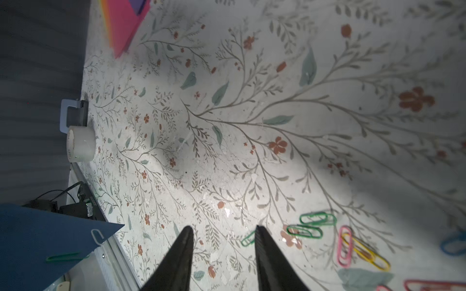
If this photo were printed on thin paper and viewed from the printed side, on which side would the green clip at (324,221) be: right or left?
Answer:
right
Rotating the image by a full turn, which half holds the green clip at (324,221), right or left?
Answer:
right
